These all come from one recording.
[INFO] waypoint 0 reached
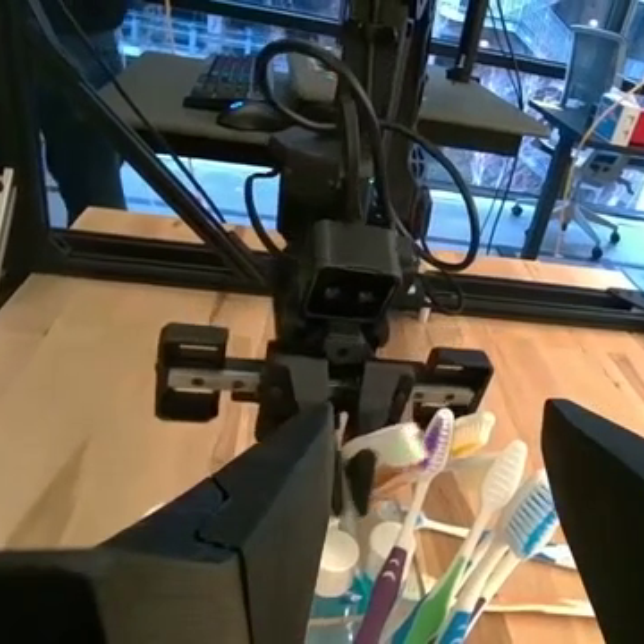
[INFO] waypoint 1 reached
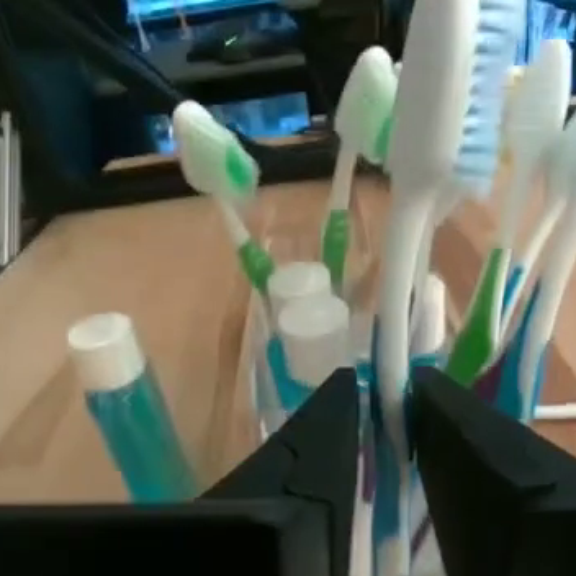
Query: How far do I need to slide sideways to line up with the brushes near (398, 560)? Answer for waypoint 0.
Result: 0.009 m to the left
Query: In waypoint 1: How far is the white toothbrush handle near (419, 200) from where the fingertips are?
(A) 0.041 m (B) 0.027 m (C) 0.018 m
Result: A
